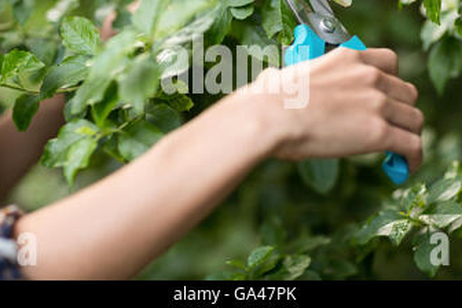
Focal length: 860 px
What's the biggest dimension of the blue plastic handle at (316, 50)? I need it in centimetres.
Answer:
13.5 cm
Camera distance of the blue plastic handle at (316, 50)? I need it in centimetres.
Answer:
62.4 cm
